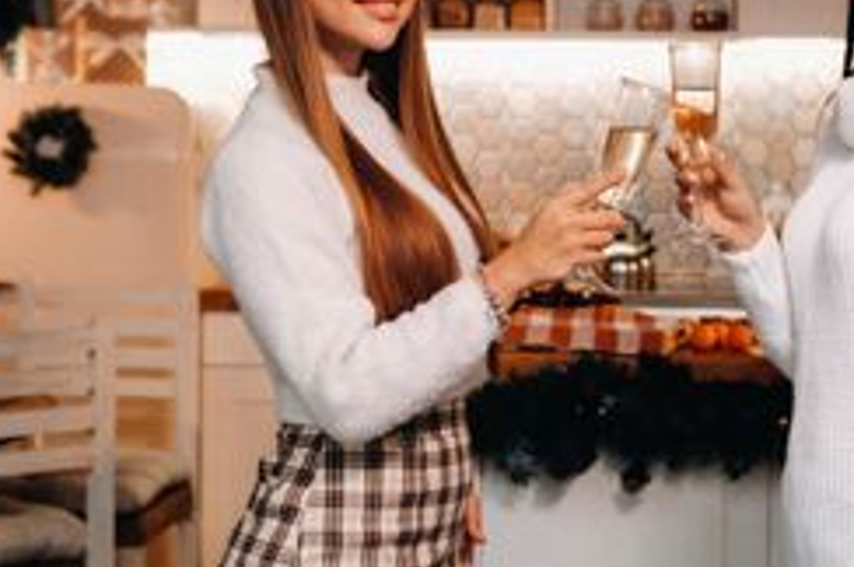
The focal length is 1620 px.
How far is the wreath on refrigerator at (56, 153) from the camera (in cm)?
453.9
